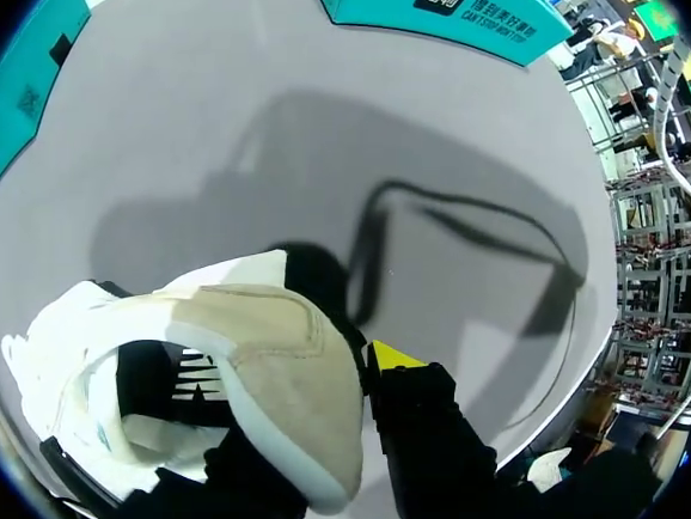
Q: What distance is the surface at (295, 234) from the camera at (cm)?
A: 17.3 cm.
Q: How much greater is the camera distance to the surface at (524, 434) than to the surface at (433, 313) (cm)?
A: 4.6 cm.
Q: Camera-to-surface at (316, 66) range (cm)?
A: 17.8 cm.
Q: What is the distance between the camera and the surface at (427, 255) (cm)?
A: 19.7 cm.
Q: Ranking the surface at (497, 389) and the surface at (319, 261) by distance from the camera, which comes out farther?
A: The surface at (497, 389).
Q: Give the 3D distance separating the surface at (497, 389) and the surface at (316, 66). In cm, please.
A: 37.8 cm.
